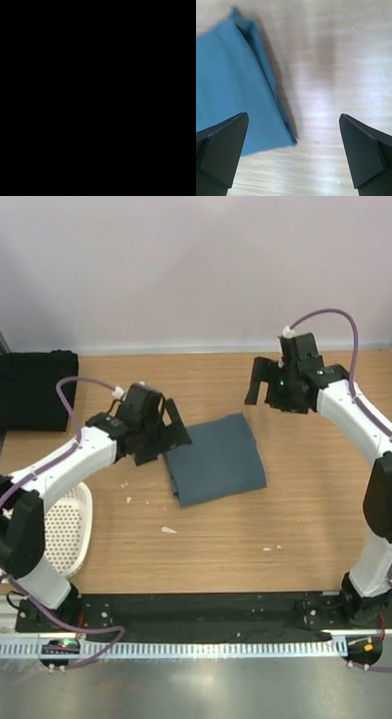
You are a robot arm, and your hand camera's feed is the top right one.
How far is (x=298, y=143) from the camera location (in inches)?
11.11

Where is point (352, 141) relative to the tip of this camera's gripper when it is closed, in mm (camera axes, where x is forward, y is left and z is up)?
(-34, -44, -14)

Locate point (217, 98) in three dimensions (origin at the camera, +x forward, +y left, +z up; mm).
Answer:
(260, 125, -1)

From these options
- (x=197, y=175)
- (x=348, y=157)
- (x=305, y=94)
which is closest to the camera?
(x=197, y=175)

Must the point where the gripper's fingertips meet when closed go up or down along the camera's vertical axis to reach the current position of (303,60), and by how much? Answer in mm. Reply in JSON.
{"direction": "up", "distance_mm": 71}

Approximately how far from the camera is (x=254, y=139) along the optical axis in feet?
0.863

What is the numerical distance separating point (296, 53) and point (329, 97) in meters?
0.081

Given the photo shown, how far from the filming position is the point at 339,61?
8.72 inches

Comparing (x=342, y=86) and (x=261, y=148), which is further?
(x=261, y=148)

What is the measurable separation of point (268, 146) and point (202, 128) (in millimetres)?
123

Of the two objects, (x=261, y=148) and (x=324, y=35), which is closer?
(x=324, y=35)

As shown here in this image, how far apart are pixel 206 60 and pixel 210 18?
0.065 m

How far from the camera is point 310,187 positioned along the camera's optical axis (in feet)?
1.016

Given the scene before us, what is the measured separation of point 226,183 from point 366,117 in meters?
0.206

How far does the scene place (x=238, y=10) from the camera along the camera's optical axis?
229 mm

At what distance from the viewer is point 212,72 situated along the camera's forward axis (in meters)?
0.246

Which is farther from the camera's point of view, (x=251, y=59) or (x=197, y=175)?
(x=251, y=59)

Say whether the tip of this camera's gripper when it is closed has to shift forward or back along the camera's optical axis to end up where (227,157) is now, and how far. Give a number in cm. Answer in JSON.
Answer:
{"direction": "back", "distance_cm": 4.2}

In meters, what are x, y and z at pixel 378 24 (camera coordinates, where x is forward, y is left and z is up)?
(0.196, -0.105, 0.092)

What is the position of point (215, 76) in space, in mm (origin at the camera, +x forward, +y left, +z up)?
(247, 121, 34)

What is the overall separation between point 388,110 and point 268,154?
0.221 metres

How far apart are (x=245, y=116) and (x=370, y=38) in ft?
0.589

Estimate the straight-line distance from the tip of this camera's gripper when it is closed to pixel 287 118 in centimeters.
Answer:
11.5

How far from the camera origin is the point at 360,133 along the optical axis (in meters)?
0.102

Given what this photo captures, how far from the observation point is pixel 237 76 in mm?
235

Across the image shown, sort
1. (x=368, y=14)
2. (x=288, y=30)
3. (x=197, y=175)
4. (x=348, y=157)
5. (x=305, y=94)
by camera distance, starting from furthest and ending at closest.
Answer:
(x=305, y=94), (x=288, y=30), (x=368, y=14), (x=348, y=157), (x=197, y=175)

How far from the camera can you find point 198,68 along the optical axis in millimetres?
250
